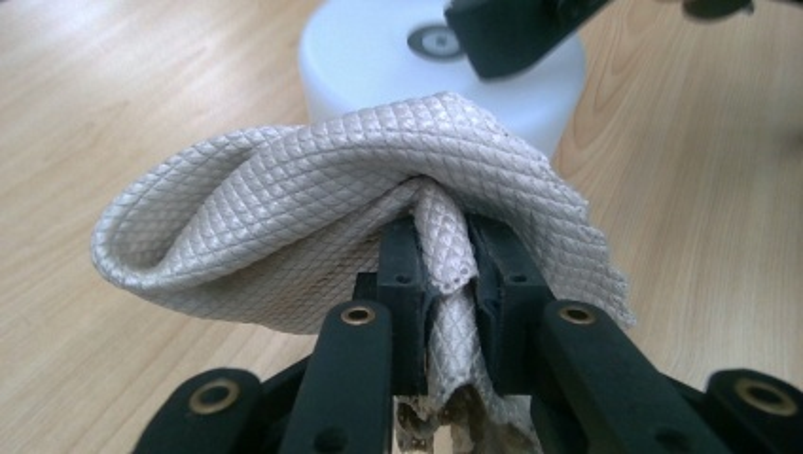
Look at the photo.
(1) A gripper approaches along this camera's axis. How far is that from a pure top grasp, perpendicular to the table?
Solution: about 33 degrees
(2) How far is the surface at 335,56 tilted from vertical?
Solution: about 88 degrees
